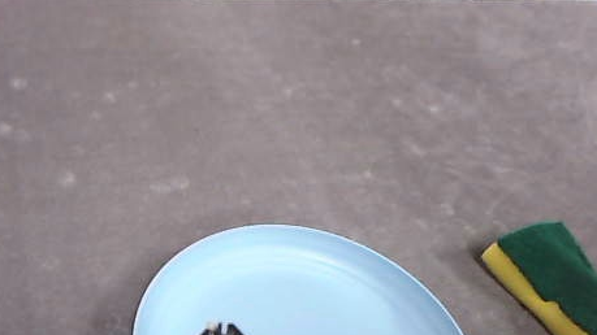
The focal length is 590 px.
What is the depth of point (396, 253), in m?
0.46
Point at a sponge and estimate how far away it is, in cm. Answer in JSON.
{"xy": [540, 262], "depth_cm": 42.5}
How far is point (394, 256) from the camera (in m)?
0.46
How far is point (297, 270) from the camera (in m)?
0.41
